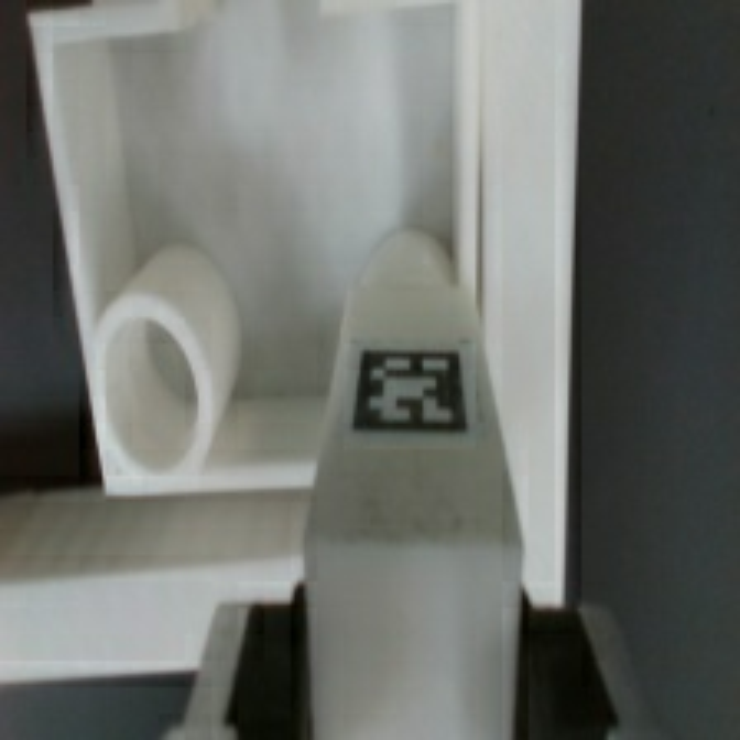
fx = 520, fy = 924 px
Euclidean pixel (246,226)–pixel (31,441) (inches)	3.5
pixel (275,371) depth (from camera) (inches)	6.5
nearest pick (pixel (328,163), pixel (31,441))	pixel (328,163)
pixel (206,596) observed depth (inches)	6.1
pixel (246,226) depth estimate (inches)	6.1
depth at pixel (642,120) (inches)	5.7
depth of pixel (14,312) (inches)	6.5
